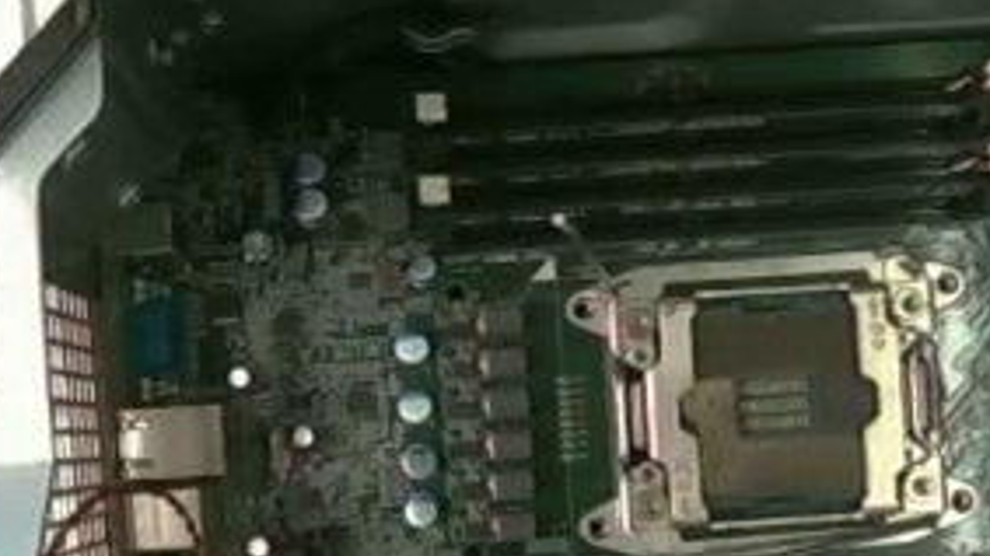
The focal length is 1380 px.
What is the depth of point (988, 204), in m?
0.349
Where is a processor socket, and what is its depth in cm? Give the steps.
Pixel: (774, 386)
Edge pixels: (613, 415), (938, 393)
Size in the image = sqrt((938 - 613)^2 + (415 - 393)^2) = 326 px
Real size ≈ 8.4 cm
Depth = focal length * real size / size in the image = 1380 * 8.4 / 326 = 35.6 cm
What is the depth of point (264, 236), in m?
0.351
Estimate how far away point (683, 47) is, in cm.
35.0
